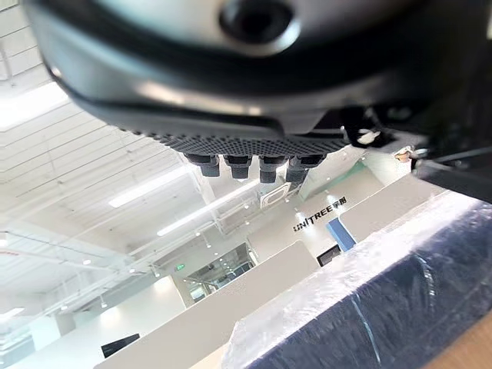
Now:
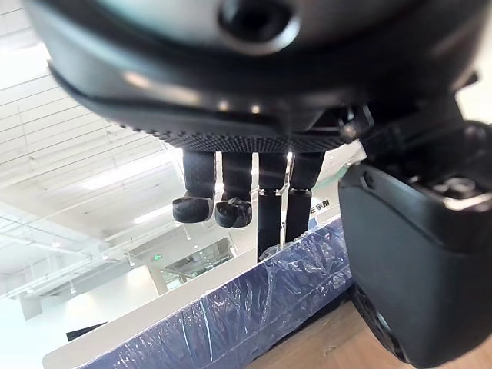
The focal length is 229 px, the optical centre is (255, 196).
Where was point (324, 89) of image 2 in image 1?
on the gripper
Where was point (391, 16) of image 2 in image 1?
on the gripper
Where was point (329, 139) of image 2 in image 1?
on the gripper
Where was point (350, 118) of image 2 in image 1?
on the gripper
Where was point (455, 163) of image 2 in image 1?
out of view
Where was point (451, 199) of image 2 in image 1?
out of view
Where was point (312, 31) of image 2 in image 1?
on the gripper
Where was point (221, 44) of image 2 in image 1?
on the gripper
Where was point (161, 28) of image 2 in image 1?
on the gripper
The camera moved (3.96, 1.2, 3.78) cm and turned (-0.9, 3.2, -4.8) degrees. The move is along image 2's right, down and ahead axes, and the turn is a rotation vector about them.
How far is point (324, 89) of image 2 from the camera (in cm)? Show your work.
Match in image 1: it moves with the camera, so can't triangulate
Depth by eye ≈ 4.6 cm
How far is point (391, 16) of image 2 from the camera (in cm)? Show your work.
Match in image 1: it moves with the camera, so can't triangulate
Depth by eye ≈ 3.6 cm
